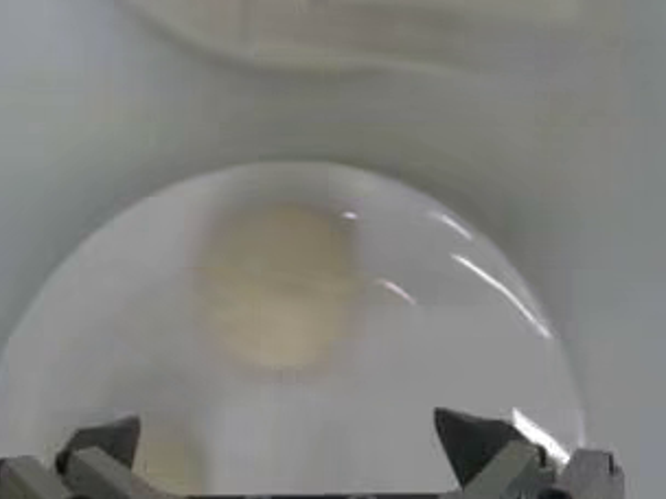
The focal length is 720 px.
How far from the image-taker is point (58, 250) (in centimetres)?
35.2

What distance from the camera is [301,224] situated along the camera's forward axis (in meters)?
0.374

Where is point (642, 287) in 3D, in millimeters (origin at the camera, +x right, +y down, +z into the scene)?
(182, 23, 449)

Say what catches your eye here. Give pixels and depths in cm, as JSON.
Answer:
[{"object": "plate", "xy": [47, 375], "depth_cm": 32.9}]

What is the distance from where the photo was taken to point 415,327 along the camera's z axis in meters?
0.397

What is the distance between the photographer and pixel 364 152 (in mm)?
404

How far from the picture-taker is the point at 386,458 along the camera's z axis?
39.0 cm

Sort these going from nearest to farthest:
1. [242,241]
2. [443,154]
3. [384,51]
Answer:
[384,51]
[242,241]
[443,154]

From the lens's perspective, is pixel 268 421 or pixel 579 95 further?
pixel 579 95

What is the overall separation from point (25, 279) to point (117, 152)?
0.261 ft

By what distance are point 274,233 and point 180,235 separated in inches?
1.92

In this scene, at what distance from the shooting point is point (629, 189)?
1.482 ft

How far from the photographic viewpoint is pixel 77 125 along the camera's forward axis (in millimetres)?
360

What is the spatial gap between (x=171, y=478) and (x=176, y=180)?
152 mm

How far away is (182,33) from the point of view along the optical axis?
370mm

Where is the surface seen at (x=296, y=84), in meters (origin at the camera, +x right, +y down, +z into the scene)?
(-0.021, -0.090, 0.396)

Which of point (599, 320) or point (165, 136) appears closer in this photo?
point (165, 136)

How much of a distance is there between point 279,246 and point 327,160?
5.8 cm
